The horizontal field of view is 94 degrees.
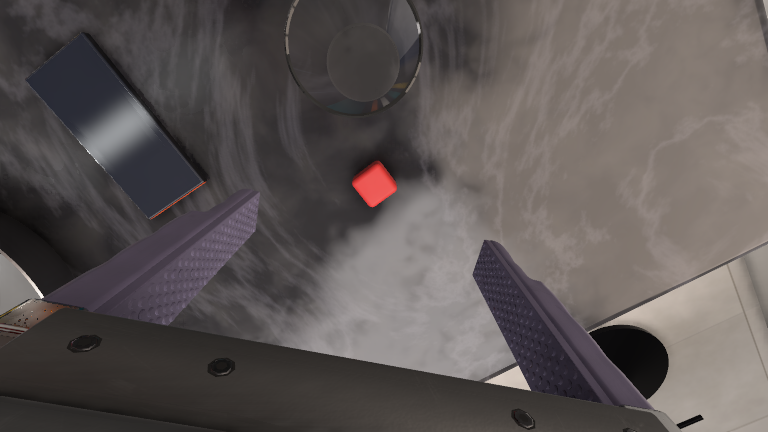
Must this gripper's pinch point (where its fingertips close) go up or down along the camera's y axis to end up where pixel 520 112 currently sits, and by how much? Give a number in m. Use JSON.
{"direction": "up", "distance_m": 0.093}

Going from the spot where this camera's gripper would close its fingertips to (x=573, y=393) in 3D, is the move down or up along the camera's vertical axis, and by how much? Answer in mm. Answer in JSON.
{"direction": "down", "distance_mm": 43}

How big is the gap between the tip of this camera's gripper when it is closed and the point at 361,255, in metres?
0.121

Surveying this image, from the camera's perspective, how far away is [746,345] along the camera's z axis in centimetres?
148.0

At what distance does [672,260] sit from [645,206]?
0.064 metres

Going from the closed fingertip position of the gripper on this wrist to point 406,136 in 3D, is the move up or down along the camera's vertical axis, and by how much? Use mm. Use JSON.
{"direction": "up", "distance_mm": 75}

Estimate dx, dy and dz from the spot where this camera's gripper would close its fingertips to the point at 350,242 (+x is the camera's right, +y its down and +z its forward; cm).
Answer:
(-2.2, 1.3, 11.4)

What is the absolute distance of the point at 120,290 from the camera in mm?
96

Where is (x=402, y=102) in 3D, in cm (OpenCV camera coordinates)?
(1.5, -8.9, 28.4)

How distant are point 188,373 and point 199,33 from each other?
0.280 metres

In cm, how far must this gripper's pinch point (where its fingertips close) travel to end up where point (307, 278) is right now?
14.8

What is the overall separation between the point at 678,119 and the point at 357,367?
0.343m

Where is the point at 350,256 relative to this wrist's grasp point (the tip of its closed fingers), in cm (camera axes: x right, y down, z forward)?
(-2.3, 2.6, 11.8)

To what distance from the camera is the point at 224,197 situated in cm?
30.8

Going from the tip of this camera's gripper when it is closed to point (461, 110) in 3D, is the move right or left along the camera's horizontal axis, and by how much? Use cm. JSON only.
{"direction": "right", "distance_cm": 6.9}

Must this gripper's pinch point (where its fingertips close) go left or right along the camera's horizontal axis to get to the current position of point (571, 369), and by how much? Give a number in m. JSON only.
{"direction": "right", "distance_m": 0.066}

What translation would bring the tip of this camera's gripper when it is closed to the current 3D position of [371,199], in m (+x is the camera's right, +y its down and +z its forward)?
(-0.002, -0.024, 0.081)

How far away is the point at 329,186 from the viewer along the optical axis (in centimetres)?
30.5

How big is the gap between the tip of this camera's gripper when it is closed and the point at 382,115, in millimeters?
121

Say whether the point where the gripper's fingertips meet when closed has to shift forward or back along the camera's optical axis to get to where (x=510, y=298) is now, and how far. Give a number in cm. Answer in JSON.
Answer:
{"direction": "back", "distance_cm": 4.7}
